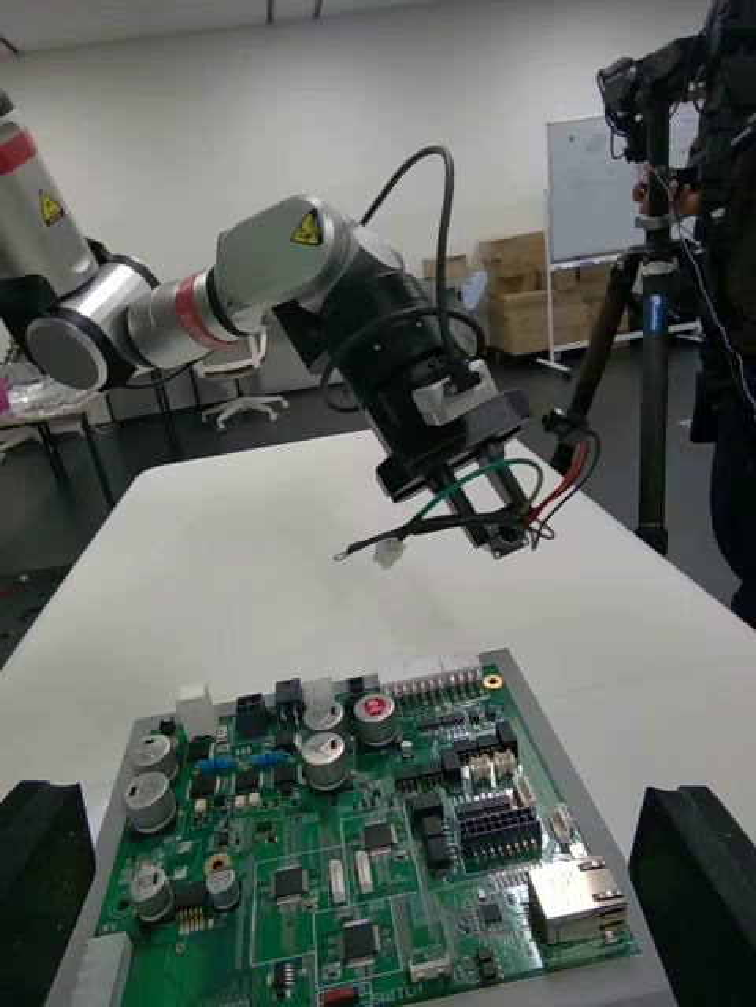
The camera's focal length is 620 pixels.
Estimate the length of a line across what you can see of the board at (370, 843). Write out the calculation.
Actual span ≈ 17.1 cm
Opposite edges: (102, 900), (563, 803)
Apparent span = √((563 - 102)² + (900 - 803)²) = 471 px
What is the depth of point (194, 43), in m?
4.21
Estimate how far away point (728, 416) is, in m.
0.98
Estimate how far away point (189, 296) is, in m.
0.50
